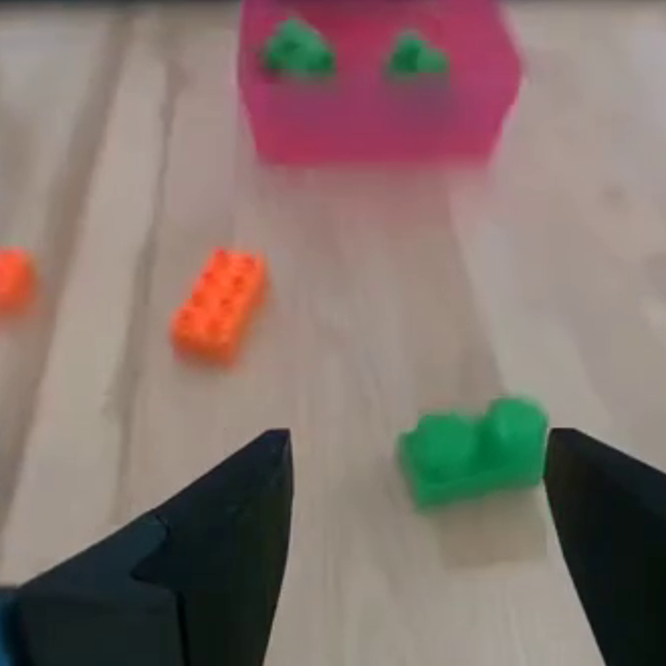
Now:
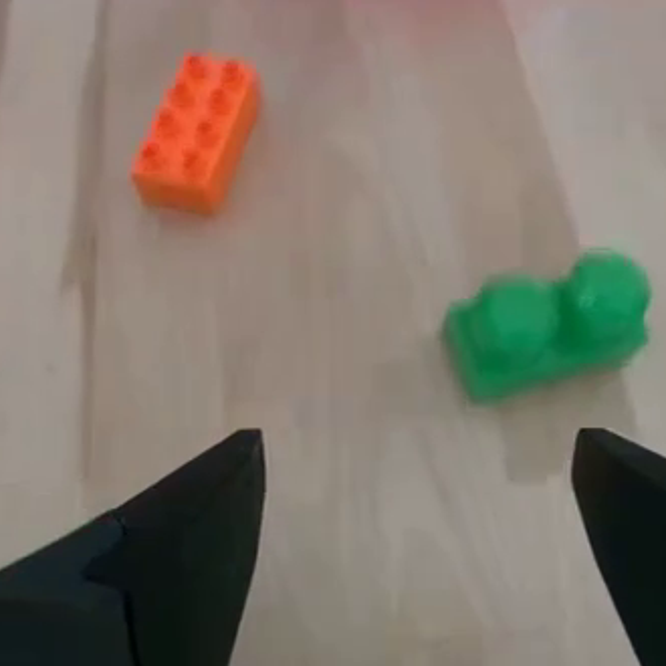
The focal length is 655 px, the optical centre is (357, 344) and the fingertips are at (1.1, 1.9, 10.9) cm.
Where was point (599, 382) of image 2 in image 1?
[516, 499]
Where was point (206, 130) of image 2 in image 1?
[227, 303]
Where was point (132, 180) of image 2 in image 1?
[169, 337]
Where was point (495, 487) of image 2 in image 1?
[434, 577]
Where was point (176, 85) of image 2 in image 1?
[207, 271]
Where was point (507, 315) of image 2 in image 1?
[437, 439]
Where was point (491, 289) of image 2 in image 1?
[426, 420]
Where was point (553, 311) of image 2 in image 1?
[474, 439]
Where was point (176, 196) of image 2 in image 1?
[201, 350]
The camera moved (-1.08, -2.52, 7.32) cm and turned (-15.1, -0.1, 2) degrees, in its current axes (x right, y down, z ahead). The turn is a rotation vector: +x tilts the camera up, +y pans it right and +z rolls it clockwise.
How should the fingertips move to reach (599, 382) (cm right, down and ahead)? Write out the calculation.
Match in image 1: (516, 499)
Lens distortion: small
Without the rotation = (516, 499) rotated by (15.1, 0.1, -2) degrees = (515, 318)
Parallax in x = 515 - 599 = -84 px
Pixels from centre = 515 - 357 = 158 px
Depth = (focal length × move right - pixels from centre × move ahead) / parallax = (655 × (-1.08) - 158 × 7.32) / (-84) = (-707.4 - 1156.56) / (-84) = -1863.96 / (-84) = 22.2 cm
Right of the camera = (x - centre x) × depth / focal length = (599 - 357) × 22.2 / 655 = 8.2 cm
Down from the camera = (y - centre y) × depth / focal length = (382 - 344) × 22.2 / 655 = 1.3 cm
Offset = (right, down, depth) - fingertips = (8.2, 1.3, 22.2) - (1.1, 1.9, 10.9) = (7.1, -0.6, 11.3) cm
Would closing now pinch that exact spot? no
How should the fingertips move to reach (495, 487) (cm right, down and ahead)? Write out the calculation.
Match in image 1: (434, 577)
Lens distortion: small
Without the rotation = (434, 577) rotated by (15.1, 0.1, -2) degrees = (436, 393)
Parallax in y = 393 - 487 = -94 px
Pixels from centre = 393 - 344 = 49 px
Depth = (focal length × move down - pixels from centre × move ahead) / parallax = (655 × (-2.52) - 49 × 7.32) / (-94) = (-1650.6 - 358.68) / (-94) = -2009.28 / (-94) = 21.4 cm
Right of the camera = (x - centre x) × depth / focal length = (495 - 357) × 21.4 / 655 = 4.5 cm
Down from the camera = (y - centre y) × depth / focal length = (487 - 344) × 21.4 / 655 = 4.7 cm
Offset = (right, down, depth) - fingertips = (4.5, 4.7, 21.4) - (1.1, 1.9, 10.9) = (3.4, 2.8, 10.5) cm
Would closing now pinch that exact spot? no
